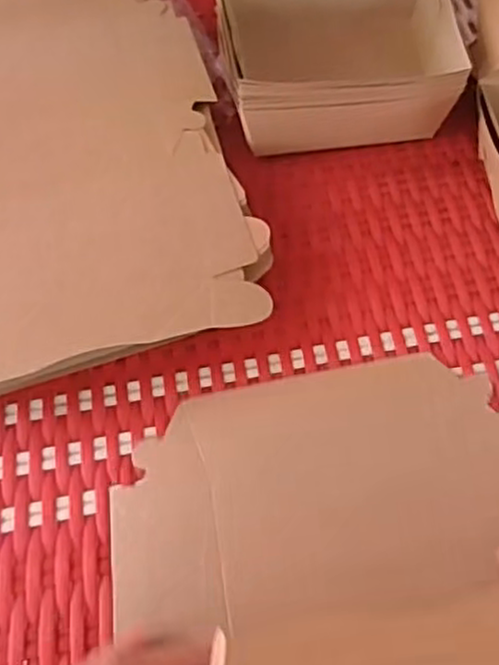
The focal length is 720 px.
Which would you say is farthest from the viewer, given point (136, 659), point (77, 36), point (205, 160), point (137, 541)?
point (77, 36)

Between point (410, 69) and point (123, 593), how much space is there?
0.37 meters

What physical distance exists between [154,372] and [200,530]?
0.319 feet

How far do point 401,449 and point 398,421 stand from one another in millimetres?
16

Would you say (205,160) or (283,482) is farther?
(205,160)

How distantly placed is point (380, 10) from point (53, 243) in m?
0.26

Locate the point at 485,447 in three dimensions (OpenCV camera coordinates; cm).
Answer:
(12.3, 6.0, 37.1)

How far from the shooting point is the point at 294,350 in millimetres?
409

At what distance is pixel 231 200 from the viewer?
425mm

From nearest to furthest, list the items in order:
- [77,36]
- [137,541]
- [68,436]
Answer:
[137,541]
[68,436]
[77,36]

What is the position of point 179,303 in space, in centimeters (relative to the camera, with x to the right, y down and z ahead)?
(-3.7, -1.6, 39.6)

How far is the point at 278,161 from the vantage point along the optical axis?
47.5 cm

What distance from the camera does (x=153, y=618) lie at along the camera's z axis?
0.33 m

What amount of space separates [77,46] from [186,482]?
0.31 m

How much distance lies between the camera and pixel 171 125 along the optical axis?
1.493 ft

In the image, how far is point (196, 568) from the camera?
0.34m

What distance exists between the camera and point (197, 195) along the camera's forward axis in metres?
0.43

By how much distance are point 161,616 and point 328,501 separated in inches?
3.62

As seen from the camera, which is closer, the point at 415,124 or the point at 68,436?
the point at 68,436

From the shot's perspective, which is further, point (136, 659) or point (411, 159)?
point (411, 159)

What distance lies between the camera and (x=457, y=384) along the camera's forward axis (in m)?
0.39

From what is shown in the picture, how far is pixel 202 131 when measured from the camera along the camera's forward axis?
1.490 ft

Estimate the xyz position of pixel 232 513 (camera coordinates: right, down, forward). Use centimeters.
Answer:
(-0.7, 8.7, 35.8)
